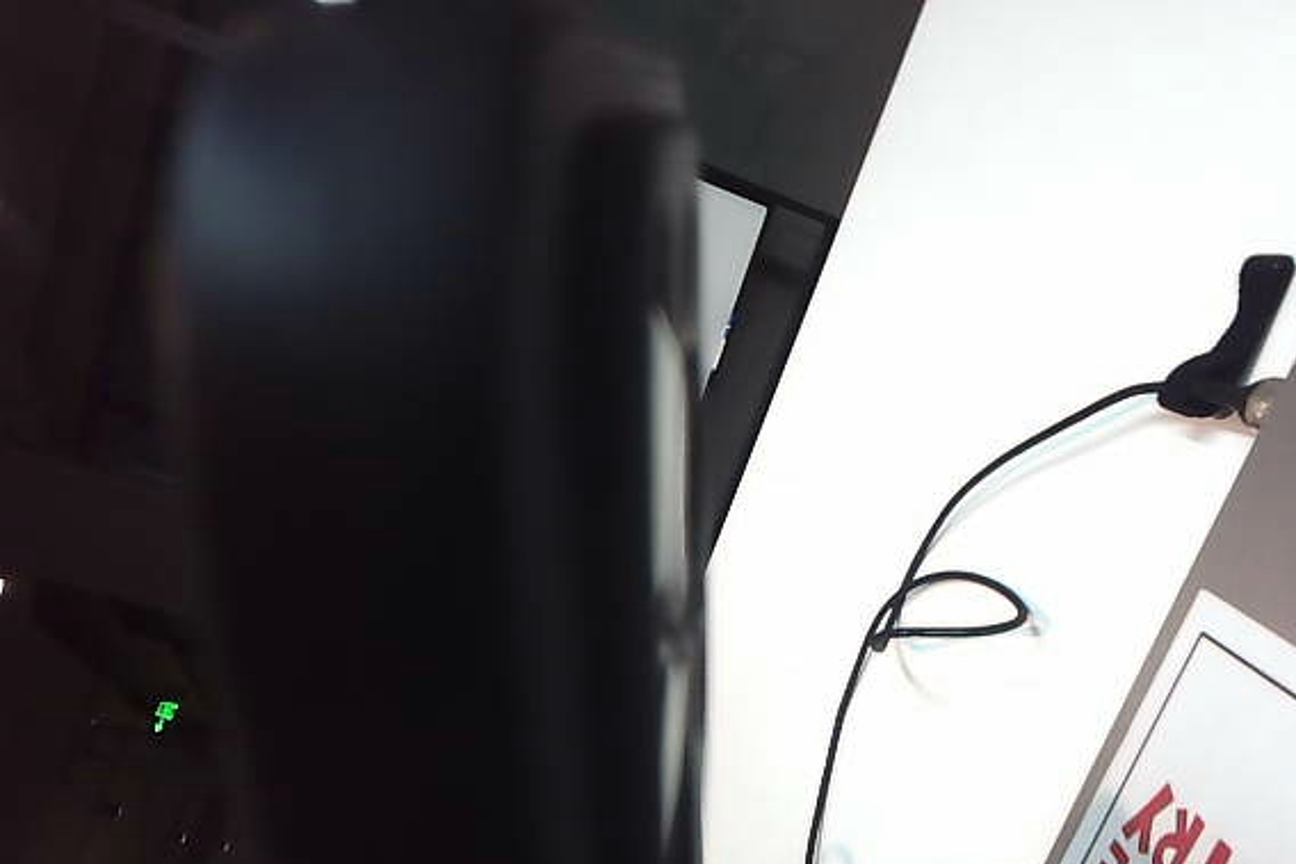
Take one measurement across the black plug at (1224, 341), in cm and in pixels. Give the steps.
True size ≈ 4.7 cm
Edges: (1194, 418), (1259, 255)
Size in pixels = √((1259 − 1194)² + (418 − 255)²) = 175 px
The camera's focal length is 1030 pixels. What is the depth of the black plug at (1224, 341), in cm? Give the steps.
Depth = focal length × true size / size in pixels = 1030 × 4.7 / 175 = 27.7 cm
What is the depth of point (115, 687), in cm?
408.8
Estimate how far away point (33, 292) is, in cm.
359.0
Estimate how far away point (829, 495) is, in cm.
58.9
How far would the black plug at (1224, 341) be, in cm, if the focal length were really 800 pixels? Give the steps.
Depth = focal length × true size / size in pixels = 800 × 4.7 / 175 = 21.5 cm
